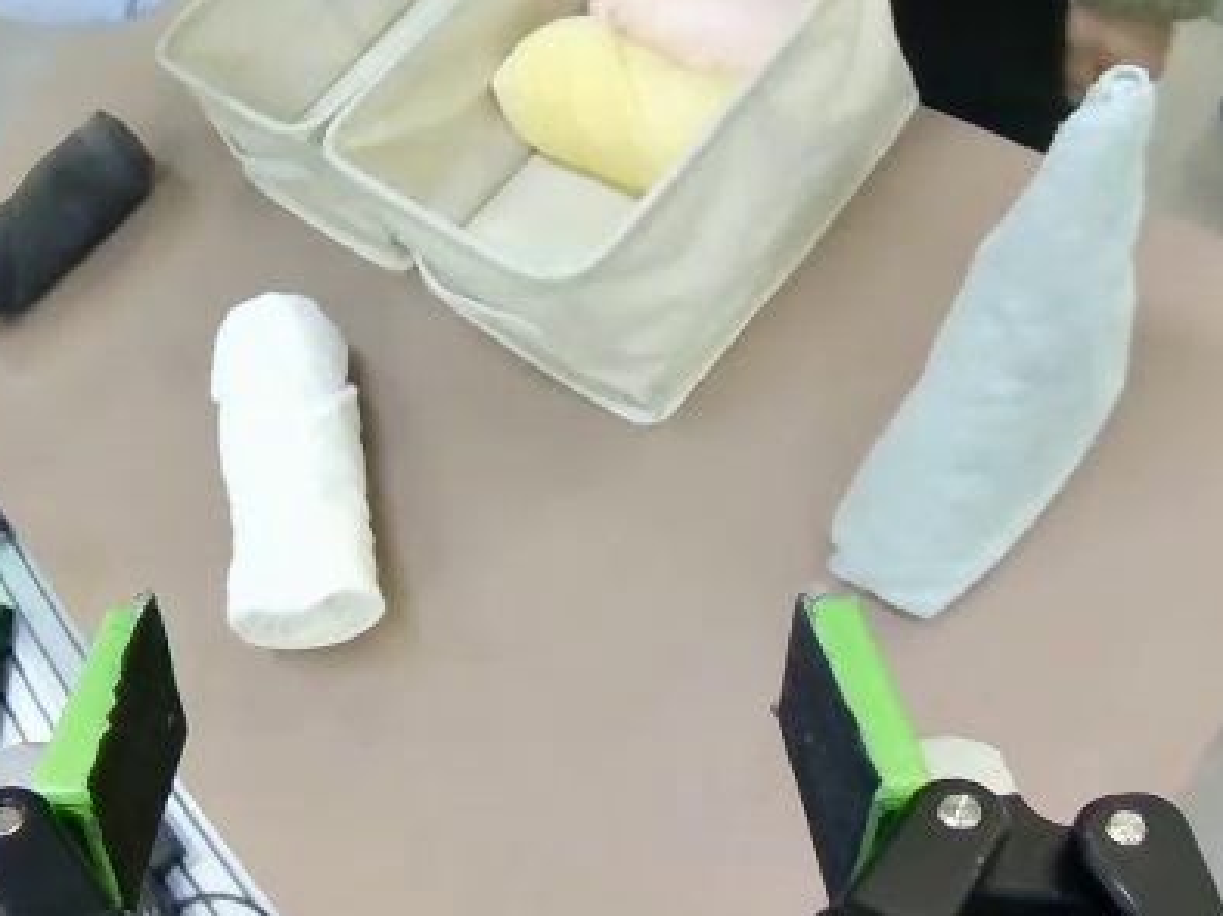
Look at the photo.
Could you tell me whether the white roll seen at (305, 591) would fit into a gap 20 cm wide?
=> Yes
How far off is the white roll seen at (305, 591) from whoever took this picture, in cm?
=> Roughly 56.1 cm
